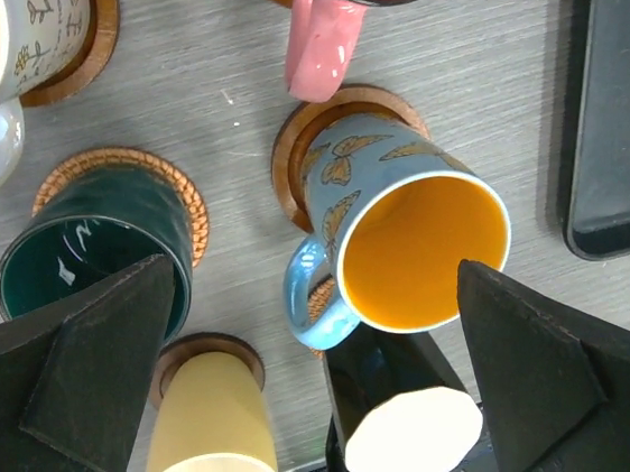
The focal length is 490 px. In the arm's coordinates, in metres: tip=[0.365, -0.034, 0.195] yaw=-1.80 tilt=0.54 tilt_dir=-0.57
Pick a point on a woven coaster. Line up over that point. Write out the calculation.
Woven coaster: at (95, 158)
Going straight down, the gripper lands at: (262, 135)
Error right in the image ≈ -0.103 m
Error up in the image ≈ -0.009 m
Image right, in the arm's axes = (cos(yaw), sin(yaw)) = (cos(-1.80), sin(-1.80)) = (-0.227, -0.974)
Image up, in the arm's axes = (-sin(yaw), cos(yaw)) = (0.974, -0.227)
Move = error right · image right + error up · image up = -0.103 · (-0.227, -0.974) + (-0.009) · (0.974, -0.227) = (0.015, 0.102) m
New position = tip + move = (0.365, -0.034) + (0.015, 0.102) = (0.380, 0.068) m
Length of the move = √(0.015² + 0.102²) = 0.103 m
Lined up before the move (within 0.02 m)? 0.103 ≥ 0.02, so no
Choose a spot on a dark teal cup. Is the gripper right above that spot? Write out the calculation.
Dark teal cup: at (138, 207)
Going straight down, the gripper lands at: (262, 135)
Error right in the image ≈ -0.068 m
Error up in the image ≈ -0.016 m
Image right, in the arm's axes = (cos(yaw), sin(yaw)) = (cos(-1.80), sin(-1.80)) = (-0.227, -0.974)
Image up, in the arm's axes = (-sin(yaw), cos(yaw)) = (0.974, -0.227)
Move = error right · image right + error up · image up = -0.068 · (-0.227, -0.974) + (-0.016) · (0.974, -0.227) = (0.000, 0.070) m
New position = tip + move = (0.365, -0.034) + (0.000, 0.070) = (0.365, 0.036) m
Length of the move = √(0.000² + 0.070²) = 0.070 m
Lined up (within 0.02 m)? 0.070 ≥ 0.02, so no
